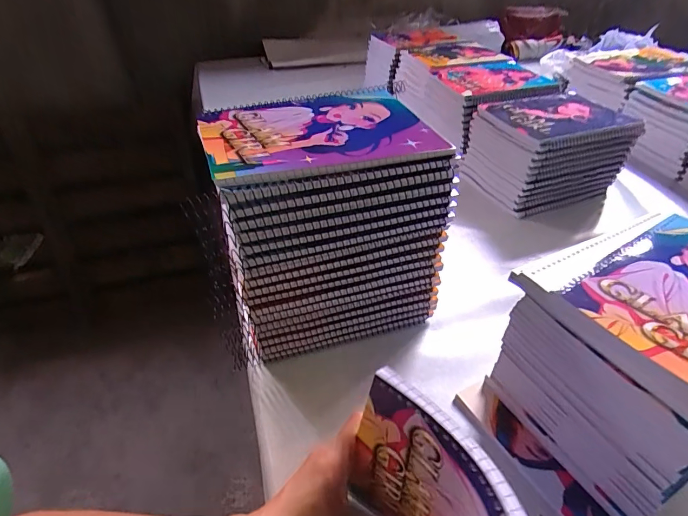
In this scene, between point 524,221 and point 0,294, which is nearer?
point 524,221

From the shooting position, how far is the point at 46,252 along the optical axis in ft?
4.490

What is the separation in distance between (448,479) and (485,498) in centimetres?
3.2

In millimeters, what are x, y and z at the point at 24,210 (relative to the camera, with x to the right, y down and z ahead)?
(-1029, -154, 1297)

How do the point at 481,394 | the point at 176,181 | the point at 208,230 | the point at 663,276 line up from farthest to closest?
1. the point at 208,230
2. the point at 176,181
3. the point at 481,394
4. the point at 663,276

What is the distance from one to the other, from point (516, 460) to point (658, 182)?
652 millimetres

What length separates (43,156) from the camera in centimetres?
123.8

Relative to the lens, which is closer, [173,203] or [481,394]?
[481,394]

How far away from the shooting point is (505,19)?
4.132ft

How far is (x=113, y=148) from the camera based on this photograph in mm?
1259

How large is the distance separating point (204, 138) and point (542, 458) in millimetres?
394

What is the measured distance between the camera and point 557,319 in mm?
312

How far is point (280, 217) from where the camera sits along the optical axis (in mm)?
315

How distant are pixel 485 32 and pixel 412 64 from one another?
44.5 cm

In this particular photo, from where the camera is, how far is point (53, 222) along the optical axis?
1331mm

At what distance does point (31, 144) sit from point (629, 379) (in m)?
1.534

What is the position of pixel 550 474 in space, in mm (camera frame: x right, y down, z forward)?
(170, 178, 336)

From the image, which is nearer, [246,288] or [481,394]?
[246,288]

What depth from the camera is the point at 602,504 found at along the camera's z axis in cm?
31.7

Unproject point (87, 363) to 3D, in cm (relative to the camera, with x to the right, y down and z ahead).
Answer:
(-87.9, 36.2, 138.0)

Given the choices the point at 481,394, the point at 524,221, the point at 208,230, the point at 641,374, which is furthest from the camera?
the point at 208,230

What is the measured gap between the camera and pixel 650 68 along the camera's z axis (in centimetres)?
80.8

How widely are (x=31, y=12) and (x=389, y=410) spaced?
1534 millimetres
